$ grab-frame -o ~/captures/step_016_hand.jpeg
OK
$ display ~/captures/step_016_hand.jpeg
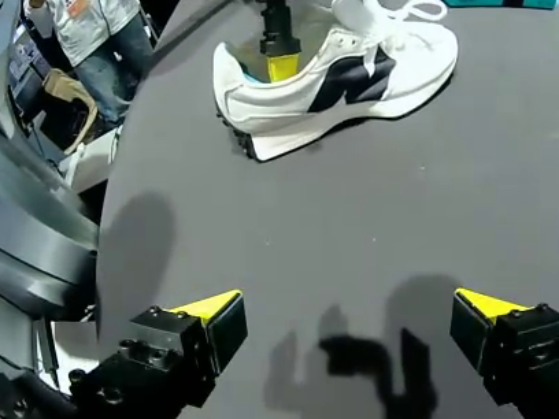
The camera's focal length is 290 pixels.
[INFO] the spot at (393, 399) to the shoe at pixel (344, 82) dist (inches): 11
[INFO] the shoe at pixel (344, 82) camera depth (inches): 10
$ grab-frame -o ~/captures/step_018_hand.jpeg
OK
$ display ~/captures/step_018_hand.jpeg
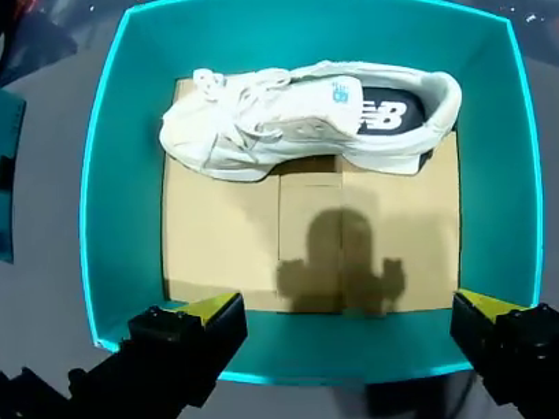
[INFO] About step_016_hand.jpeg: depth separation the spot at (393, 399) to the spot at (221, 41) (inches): 12
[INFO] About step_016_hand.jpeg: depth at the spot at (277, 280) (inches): 10
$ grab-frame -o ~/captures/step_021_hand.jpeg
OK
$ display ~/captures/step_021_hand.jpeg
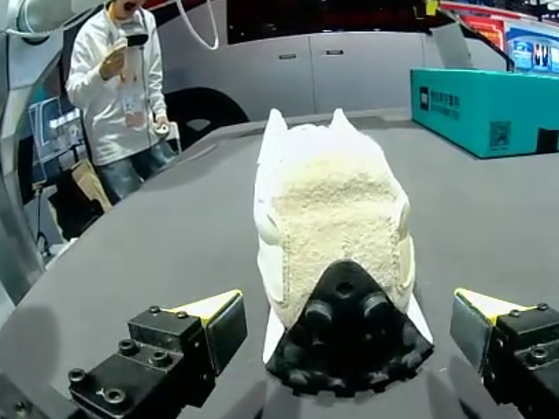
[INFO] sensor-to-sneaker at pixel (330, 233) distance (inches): 4
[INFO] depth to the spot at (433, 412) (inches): 4
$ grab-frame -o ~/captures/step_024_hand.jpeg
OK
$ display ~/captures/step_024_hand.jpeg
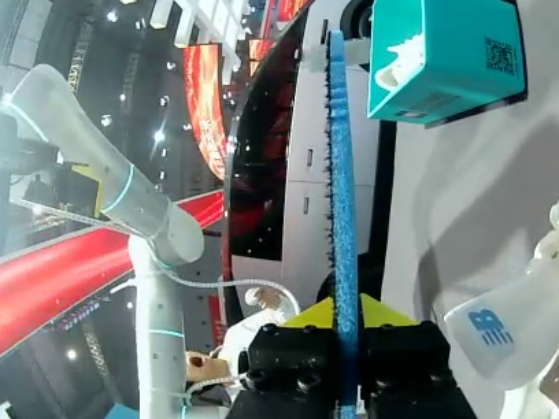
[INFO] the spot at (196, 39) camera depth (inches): 239
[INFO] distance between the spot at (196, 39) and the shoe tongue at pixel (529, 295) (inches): 301
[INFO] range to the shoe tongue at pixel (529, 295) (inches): 4
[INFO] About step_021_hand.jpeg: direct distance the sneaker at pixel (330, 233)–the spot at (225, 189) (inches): 13
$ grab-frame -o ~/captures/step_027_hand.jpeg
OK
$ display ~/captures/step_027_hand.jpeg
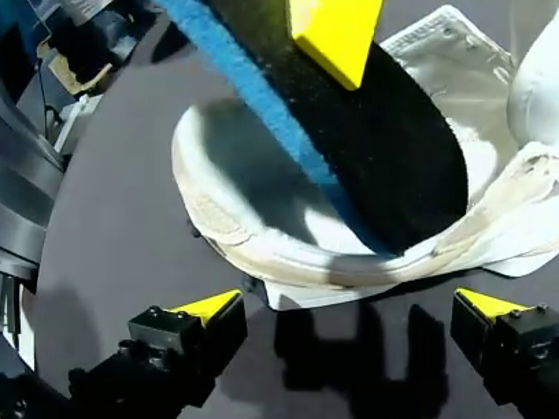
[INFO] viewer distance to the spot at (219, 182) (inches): 3
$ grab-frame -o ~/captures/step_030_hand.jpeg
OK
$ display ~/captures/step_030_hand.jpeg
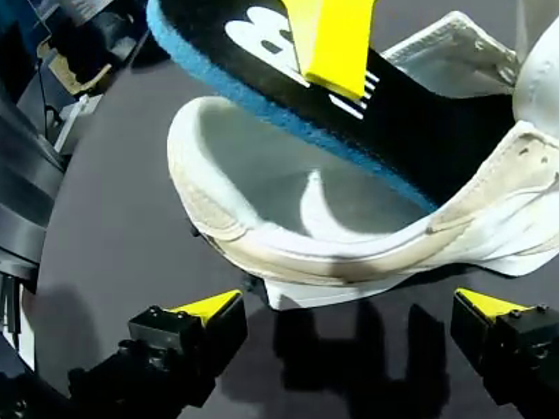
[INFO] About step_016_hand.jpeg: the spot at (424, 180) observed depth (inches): 10
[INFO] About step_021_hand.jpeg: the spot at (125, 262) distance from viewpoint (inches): 11
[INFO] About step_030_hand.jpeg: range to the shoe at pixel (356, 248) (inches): 4
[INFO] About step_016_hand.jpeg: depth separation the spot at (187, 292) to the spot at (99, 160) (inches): 21
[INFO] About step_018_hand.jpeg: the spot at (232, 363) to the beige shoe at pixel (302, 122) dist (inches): 7
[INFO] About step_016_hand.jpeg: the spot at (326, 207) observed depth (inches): 11
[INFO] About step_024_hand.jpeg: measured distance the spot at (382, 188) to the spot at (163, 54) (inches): 217
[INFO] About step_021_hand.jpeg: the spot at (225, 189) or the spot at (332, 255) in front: spot at (332, 255)
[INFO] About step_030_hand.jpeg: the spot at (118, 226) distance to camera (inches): 9
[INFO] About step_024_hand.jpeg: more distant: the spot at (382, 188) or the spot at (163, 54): spot at (163, 54)
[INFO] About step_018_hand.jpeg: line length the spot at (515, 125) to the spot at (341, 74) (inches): 6
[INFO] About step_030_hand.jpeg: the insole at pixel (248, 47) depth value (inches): 2
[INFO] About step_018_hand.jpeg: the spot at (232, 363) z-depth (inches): 8
